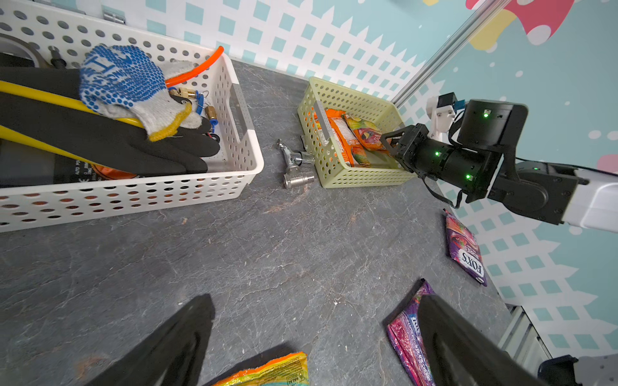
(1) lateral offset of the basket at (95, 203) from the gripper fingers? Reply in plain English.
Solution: 20.7 centimetres to the left, approximately.
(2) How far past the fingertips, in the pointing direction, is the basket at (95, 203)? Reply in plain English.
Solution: 11.5 centimetres or so.
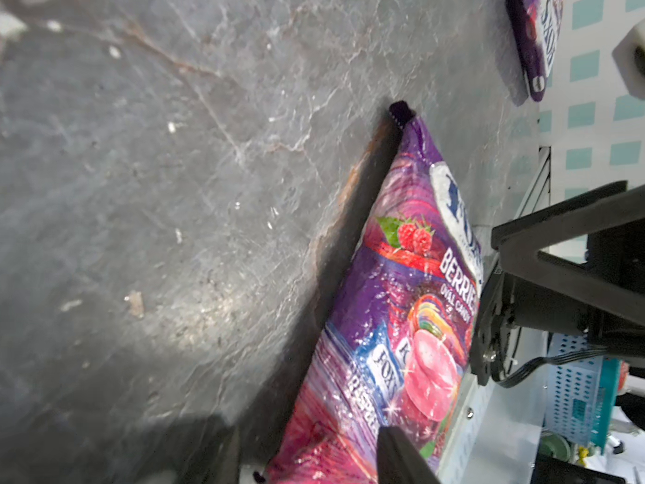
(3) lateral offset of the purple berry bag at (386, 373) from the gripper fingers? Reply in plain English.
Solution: 3.1 centimetres to the right, approximately.
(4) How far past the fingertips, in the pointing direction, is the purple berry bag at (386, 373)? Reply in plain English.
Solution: 2.4 centimetres or so.
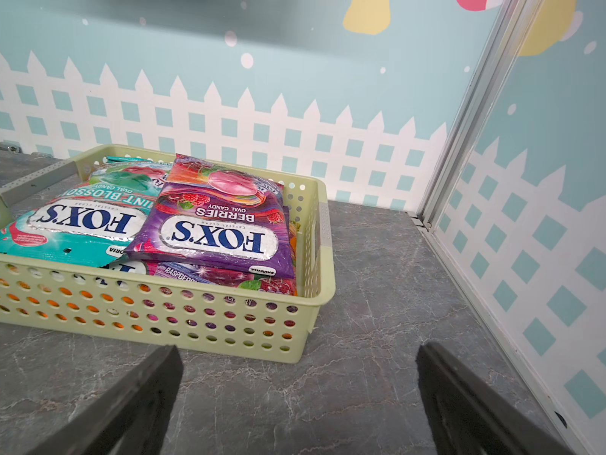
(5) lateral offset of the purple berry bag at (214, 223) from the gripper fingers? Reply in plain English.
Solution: 7.8 centimetres to the left, approximately.
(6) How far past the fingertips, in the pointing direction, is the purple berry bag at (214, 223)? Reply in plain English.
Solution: 14.2 centimetres or so.
